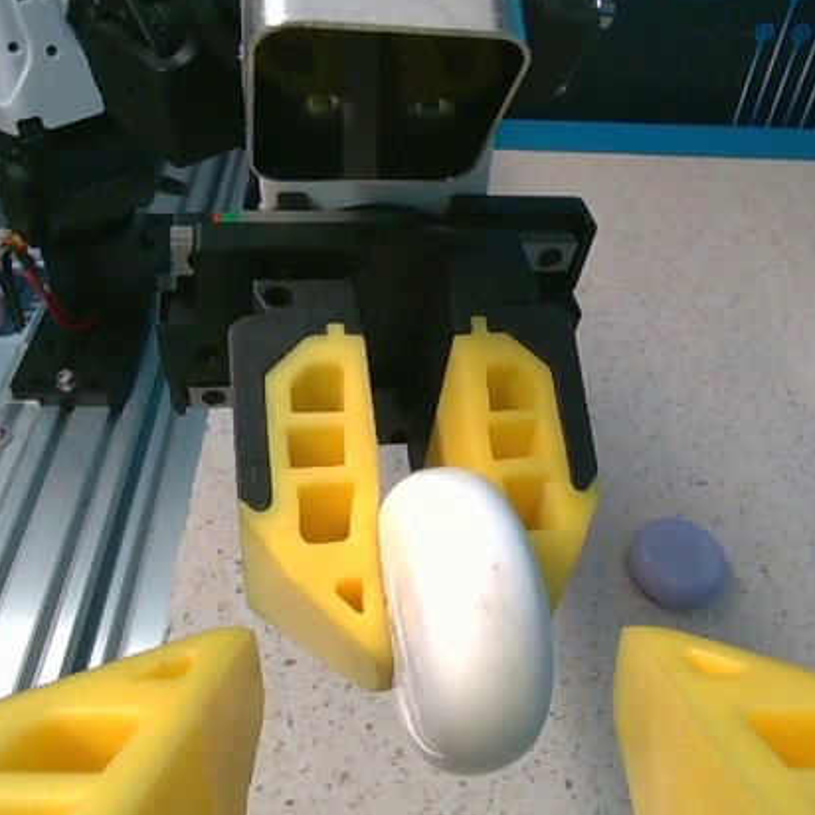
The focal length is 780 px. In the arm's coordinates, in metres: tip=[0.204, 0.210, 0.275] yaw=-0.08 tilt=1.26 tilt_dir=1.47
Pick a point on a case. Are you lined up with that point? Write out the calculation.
Case: at (465, 620)
Spot straight below the gripper: (422, 756)
Error right in the image: about 0.006 m
Error up in the image: about 0.014 m
Image right, in the arm's axes = (cos(yaw), sin(yaw)) = (cos(-0.08), sin(-0.08)) = (0.997, -0.080)
Image up, in the arm's axes = (-sin(yaw), cos(yaw)) = (0.080, 0.997)
Move = error right * image right + error up * image up = 0.006 * (0.997, -0.080) + 0.014 * (0.080, 0.997) = (0.007, 0.013) m
Target = tip + move = (0.204, 0.210) + (0.007, 0.013) = (0.211, 0.223) m
Distance to move = sqrt(0.007^2 + 0.013^2) = 0.015 m
Lined up (within 0.02 m)? 0.015 < 0.02, so yes
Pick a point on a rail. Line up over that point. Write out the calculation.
Rail: at (8, 491)
Spot straight below the gripper: (422, 756)
Error right in the image: about -0.216 m
Error up in the image: about 0.220 m
Image right, in the arm's axes = (cos(yaw), sin(yaw)) = (cos(-0.08), sin(-0.08)) = (0.997, -0.080)
Image up, in the arm's axes = (-sin(yaw), cos(yaw)) = (0.080, 0.997)
Move = error right * image right + error up * image up = -0.216 * (0.997, -0.080) + 0.220 * (0.080, 0.997) = (-0.198, 0.237) m
Target = tip + move = (0.204, 0.210) + (-0.198, 0.237) = (0.006, 0.447) m
Distance to move = sqrt((-0.198)^2 + 0.237^2) = 0.309 m
Lined up already (within 0.02 m)? 0.309 >= 0.02, so no
